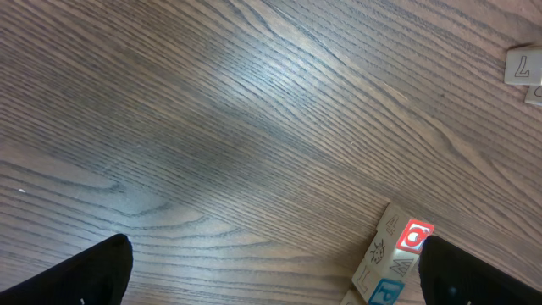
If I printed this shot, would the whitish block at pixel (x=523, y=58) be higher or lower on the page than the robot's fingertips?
higher
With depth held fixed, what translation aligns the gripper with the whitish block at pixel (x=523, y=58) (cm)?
right 21, up 4
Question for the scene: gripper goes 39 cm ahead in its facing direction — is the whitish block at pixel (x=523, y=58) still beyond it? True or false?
false
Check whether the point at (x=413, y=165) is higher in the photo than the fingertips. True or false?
true
